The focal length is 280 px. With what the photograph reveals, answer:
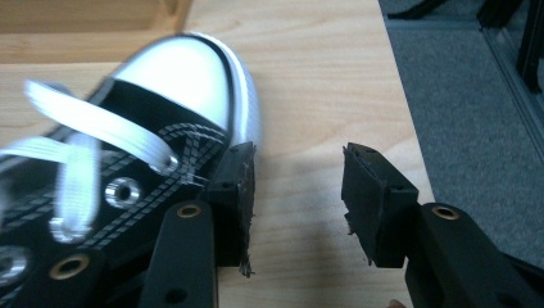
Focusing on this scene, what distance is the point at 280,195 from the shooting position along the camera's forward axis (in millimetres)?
139

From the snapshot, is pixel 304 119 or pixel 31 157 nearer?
pixel 31 157

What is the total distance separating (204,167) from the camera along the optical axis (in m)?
0.107

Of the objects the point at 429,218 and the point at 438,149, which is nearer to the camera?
the point at 429,218

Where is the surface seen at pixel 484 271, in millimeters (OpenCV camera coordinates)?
(39, 22, 51)

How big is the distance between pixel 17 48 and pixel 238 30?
0.156 m

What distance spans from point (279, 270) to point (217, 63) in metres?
0.097

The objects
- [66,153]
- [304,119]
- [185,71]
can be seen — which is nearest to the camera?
[66,153]

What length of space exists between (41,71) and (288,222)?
0.664 ft

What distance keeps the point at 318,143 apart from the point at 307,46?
3.12 inches

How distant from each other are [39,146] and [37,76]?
15.0 centimetres

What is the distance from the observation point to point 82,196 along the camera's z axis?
0.084 meters

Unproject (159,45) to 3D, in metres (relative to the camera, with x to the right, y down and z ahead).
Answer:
(-0.054, -0.052, 0.133)

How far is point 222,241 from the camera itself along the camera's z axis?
0.246 feet

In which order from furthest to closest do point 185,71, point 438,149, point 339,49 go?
1. point 438,149
2. point 339,49
3. point 185,71

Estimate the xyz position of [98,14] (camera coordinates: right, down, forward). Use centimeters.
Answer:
(-13.7, -11.0, 21.9)

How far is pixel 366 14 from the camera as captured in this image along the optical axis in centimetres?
20.9

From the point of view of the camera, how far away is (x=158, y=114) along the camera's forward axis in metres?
0.109

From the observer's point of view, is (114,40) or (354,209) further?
(114,40)

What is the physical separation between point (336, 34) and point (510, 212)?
74.5 centimetres

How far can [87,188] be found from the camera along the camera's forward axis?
3.34 inches

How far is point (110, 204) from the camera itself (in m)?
0.087

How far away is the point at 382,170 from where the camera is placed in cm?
8.1
